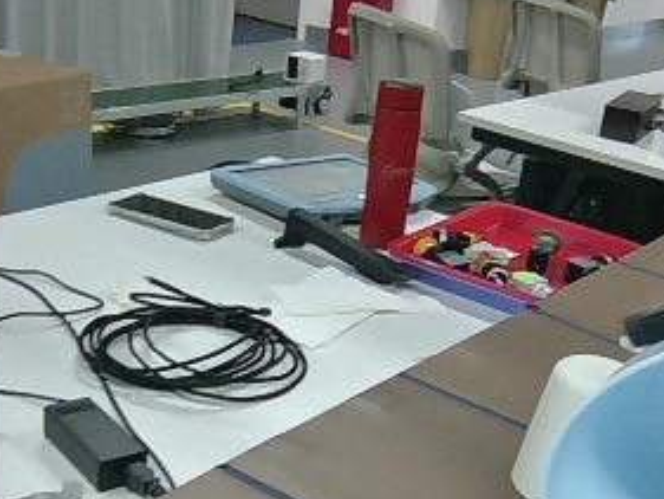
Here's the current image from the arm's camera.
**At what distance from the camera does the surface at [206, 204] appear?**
about 1.59 metres

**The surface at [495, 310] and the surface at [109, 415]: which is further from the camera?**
the surface at [495, 310]

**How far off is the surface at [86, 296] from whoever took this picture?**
about 1.24 metres

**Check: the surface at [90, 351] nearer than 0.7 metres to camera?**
no

